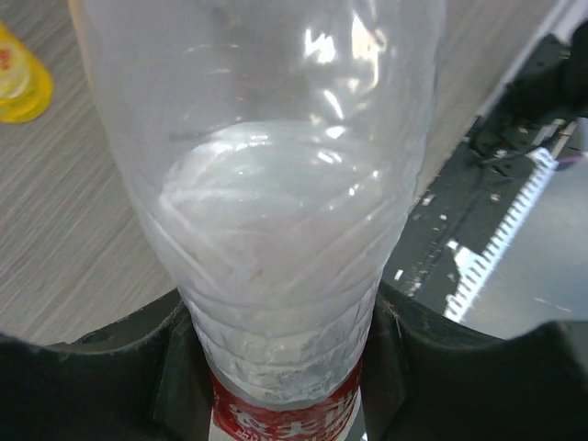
[request] what is distance of the desk at (84, 230) to the camera
In centimetres, please.
[reply] approximately 33cm
[request] How far apart, point to point, are the desk at (84, 230) and the spot at pixel (99, 143), in centimetres?
[reply] approximately 8cm
[request] Compare the depth of the red label at (287, 419) and the yellow bottle at (18, 84). Which is farther?
[reply] the yellow bottle
[request] What depth would a depth sensor at the camera report for the spot at pixel (399, 315), in centimetres?
[reply] approximately 9cm
